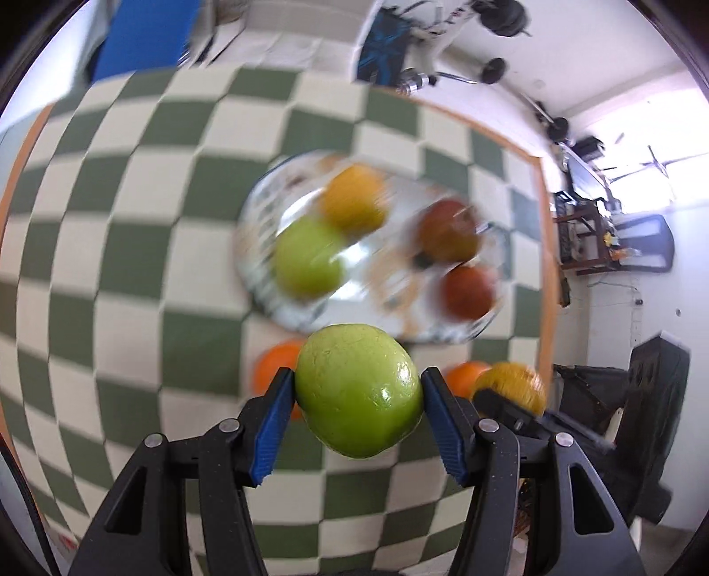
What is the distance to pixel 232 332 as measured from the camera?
0.695ft

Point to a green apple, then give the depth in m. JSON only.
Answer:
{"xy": [359, 390], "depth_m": 0.095}

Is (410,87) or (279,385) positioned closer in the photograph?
(279,385)

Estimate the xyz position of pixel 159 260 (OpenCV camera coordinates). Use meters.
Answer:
(-0.172, -0.036, 0.190)

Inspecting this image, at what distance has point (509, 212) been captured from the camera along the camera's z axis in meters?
0.33

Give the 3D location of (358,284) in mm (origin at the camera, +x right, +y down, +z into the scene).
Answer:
(2, -15, 242)

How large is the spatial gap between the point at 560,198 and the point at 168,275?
7.766 feet

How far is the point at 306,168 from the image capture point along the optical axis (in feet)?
0.71

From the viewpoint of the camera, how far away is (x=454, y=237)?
21.8cm

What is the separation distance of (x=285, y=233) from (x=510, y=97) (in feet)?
8.39

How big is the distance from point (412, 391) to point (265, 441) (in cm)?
5.9

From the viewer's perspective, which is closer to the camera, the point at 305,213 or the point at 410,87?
the point at 305,213

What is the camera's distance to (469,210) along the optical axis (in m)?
0.22

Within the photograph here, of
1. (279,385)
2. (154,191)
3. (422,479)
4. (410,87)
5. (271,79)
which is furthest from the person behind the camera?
(410,87)

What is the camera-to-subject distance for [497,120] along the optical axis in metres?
1.41

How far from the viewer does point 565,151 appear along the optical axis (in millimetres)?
1628

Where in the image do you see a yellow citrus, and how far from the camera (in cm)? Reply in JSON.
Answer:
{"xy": [355, 200], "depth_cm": 19.0}

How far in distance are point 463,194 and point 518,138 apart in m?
1.92

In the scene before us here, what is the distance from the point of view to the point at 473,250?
0.23 metres

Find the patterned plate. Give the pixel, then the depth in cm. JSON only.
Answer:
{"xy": [266, 235], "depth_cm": 21.0}
